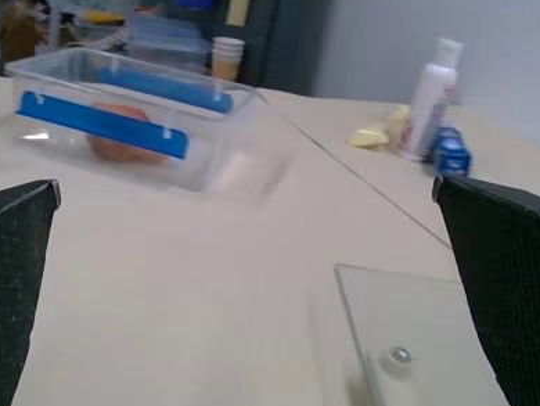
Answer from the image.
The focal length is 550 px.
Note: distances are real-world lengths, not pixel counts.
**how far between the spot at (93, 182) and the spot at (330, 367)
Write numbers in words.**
Twenty-five centimetres.

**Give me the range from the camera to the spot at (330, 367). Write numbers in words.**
Twenty-nine centimetres.

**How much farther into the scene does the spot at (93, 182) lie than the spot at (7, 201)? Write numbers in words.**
Thirty-five centimetres.

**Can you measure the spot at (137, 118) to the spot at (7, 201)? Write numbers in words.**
Thirty-four centimetres.

